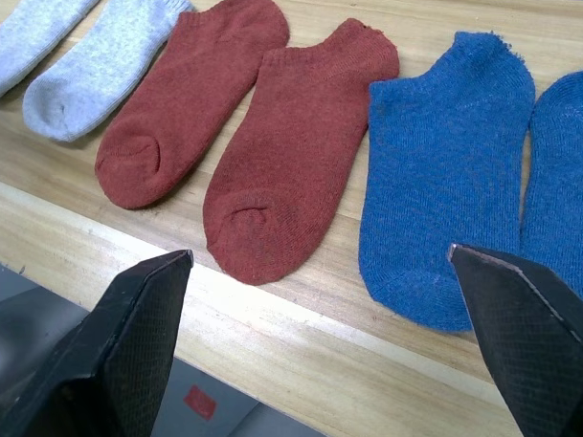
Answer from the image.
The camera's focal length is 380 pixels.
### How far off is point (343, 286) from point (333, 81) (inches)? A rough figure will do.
Roughly 5 inches.

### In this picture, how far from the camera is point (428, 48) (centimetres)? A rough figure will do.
Roughly 25 centimetres.

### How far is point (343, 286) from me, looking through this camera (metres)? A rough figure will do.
Roughly 0.21 metres.

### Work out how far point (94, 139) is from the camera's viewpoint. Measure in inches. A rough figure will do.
Roughly 11 inches.

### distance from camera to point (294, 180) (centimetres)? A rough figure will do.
Roughly 23 centimetres.

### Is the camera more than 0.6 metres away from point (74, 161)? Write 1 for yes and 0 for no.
0

